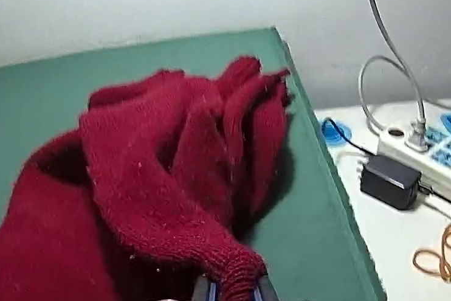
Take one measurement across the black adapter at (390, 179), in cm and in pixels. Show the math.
Actual size ≈ 5.2 cm
Opposite edges: (380, 201), (399, 162)
Size in pixels = √((399 − 380)² + (201 − 162)²) = 43 px
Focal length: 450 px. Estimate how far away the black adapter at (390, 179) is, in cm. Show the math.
Depth = focal length × actual size / size in pixels = 450 × 5.2 / 43 = 54.4 cm
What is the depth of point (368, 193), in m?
0.53
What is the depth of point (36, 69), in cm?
62.6
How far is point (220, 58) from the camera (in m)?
0.57
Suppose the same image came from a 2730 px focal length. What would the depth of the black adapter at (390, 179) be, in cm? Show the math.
Depth = focal length × actual size / size in pixels = 2730 × 5.2 / 43 = 330.1 cm
